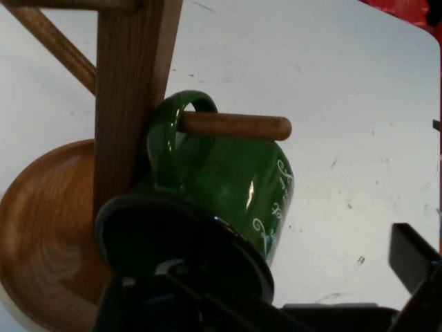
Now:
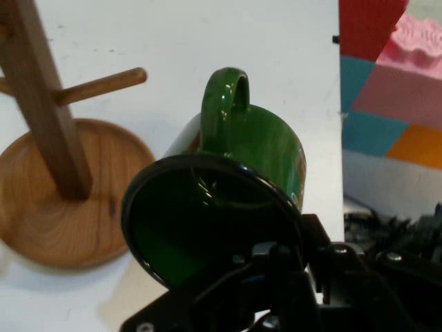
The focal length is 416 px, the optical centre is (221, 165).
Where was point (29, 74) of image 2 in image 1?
[139, 69]
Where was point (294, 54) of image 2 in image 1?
[391, 129]
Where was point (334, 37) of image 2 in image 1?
[435, 122]
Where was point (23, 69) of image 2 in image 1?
[134, 60]
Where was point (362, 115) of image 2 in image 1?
hidden
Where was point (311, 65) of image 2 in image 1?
[409, 146]
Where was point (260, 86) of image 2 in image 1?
[350, 155]
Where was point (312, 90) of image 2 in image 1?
[409, 175]
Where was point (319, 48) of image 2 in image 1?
[419, 129]
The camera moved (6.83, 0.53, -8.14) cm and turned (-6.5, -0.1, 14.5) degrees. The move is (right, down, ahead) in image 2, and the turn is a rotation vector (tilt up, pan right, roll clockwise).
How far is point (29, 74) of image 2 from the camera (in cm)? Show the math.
Match in image 1: (139, 69)
Lens distortion: small
With the camera's turn undone = (139, 69) rotated by (6.5, 0.1, -14.5) degrees = (109, 43)
Shift in x = 109 − 29 = 80 px
Pixels from centre = 109 − 221 = -112 px
Depth = (focal length × move right − pixels from centre × move ahead) ÷ shift = (416 × 6.83 − (-112) × (-8.14)) ÷ 80 = (2841.28 − 911.68) ÷ 80 = 1929.6 ÷ 80 = 24.1 cm
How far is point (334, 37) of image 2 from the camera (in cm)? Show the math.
Match in image 1: (435, 122)
Lens distortion: small
With the camera's turn undone = (435, 122) rotated by (6.5, 0.1, -14.5) degrees = (417, 20)
Shift in x = 417 − 334 = 83 px
Pixels from centre = 417 − 221 = 196 px
Depth = (focal length × move right − pixels from centre × move ahead) ÷ shift = (416 × 6.83 − 196 × (-8.14)) ÷ 83 = (2841.28 − (-1595.44)) ÷ 83 = 4436.72 ÷ 83 = 53.5 cm
